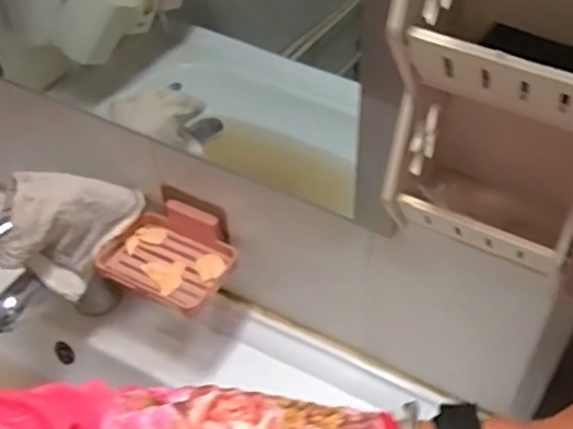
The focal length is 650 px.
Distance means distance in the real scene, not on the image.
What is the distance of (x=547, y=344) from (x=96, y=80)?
0.947 meters

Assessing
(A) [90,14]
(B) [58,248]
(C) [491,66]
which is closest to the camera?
(C) [491,66]

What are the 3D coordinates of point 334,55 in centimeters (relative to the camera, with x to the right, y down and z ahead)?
(13.0, -42.3, 171.0)

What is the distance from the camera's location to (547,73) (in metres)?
0.289

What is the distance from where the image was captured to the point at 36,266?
2.312 feet

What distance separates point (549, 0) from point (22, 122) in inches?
24.93

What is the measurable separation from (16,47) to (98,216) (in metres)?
0.373

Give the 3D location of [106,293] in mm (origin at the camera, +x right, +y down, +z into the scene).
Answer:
(-202, 90, 814)

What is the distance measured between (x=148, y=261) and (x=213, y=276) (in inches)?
2.99

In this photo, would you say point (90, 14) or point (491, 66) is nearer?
point (491, 66)

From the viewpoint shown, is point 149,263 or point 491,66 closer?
point 491,66

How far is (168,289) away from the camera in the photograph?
27.72 inches

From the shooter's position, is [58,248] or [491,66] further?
[58,248]

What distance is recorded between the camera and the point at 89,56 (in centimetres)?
98.9

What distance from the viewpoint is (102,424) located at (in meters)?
0.293

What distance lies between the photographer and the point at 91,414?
293 mm

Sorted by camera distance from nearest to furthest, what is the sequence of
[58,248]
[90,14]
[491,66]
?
[491,66]
[58,248]
[90,14]

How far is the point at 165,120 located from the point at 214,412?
0.510m

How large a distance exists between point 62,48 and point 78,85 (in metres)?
0.161

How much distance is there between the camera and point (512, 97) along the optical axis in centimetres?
32.6

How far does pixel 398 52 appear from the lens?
0.332 metres

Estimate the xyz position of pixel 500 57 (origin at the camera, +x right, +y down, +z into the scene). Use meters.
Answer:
(0.103, -0.076, 0.297)

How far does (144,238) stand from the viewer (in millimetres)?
752
